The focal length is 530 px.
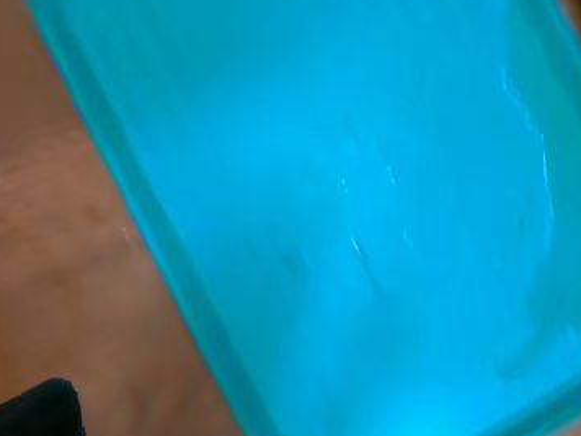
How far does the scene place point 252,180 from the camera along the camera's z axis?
13.16 inches

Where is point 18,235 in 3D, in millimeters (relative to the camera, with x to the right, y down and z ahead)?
(-161, 11, 329)

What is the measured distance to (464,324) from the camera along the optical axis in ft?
1.08

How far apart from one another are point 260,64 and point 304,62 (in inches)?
1.11

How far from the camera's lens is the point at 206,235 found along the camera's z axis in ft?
1.08

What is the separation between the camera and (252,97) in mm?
339

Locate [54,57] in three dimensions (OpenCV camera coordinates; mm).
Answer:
(-143, -97, 335)

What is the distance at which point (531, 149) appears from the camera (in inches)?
13.46

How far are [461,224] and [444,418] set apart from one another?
0.12m

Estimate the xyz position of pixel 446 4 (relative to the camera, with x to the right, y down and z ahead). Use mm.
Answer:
(105, -144, 349)

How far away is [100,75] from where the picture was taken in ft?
1.10

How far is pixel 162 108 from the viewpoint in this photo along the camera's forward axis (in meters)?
0.34

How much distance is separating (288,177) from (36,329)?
174 mm

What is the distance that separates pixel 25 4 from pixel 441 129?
273 millimetres

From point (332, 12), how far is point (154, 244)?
18.6 centimetres

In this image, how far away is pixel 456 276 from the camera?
33.3cm

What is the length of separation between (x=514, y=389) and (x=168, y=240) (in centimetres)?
23.6

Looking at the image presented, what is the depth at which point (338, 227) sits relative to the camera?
1.093 ft
